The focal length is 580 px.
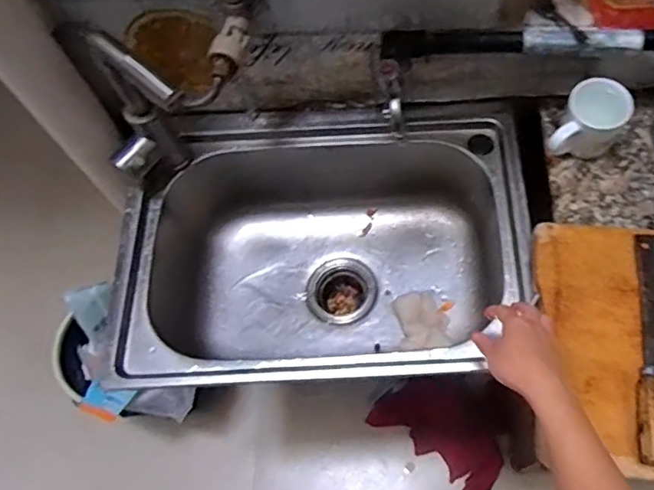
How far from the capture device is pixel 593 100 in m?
0.69

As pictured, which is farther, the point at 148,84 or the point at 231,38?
the point at 231,38

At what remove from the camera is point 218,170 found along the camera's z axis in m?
0.92

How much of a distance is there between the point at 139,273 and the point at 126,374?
4.98 inches

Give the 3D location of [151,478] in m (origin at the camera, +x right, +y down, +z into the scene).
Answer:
(-0.397, 0.541, 1.400)

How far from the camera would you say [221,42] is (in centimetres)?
66.0

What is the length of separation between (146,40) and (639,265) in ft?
2.15

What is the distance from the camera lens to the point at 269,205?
0.95 meters

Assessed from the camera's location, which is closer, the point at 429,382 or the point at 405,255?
the point at 405,255

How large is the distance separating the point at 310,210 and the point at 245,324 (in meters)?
0.21

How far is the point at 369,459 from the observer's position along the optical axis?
1305mm

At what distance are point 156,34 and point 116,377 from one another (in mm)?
412

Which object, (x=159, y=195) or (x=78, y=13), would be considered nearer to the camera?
(x=78, y=13)

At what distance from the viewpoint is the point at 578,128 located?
69.0 cm

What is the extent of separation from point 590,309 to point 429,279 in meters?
0.30

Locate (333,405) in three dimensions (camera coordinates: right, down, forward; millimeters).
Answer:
(20, 369, 1333)

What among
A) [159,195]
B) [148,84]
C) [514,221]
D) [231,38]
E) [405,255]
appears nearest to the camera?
[148,84]

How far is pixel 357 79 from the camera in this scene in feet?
2.61

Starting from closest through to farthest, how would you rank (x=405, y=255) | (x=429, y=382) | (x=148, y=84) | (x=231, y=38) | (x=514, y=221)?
1. (x=148, y=84)
2. (x=231, y=38)
3. (x=514, y=221)
4. (x=405, y=255)
5. (x=429, y=382)

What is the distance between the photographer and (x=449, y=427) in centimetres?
129.0

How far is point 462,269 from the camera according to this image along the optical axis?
0.89 m

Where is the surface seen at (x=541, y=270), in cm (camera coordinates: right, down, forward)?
(25.4, 3.0, 65.6)

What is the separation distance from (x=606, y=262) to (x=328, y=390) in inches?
32.12
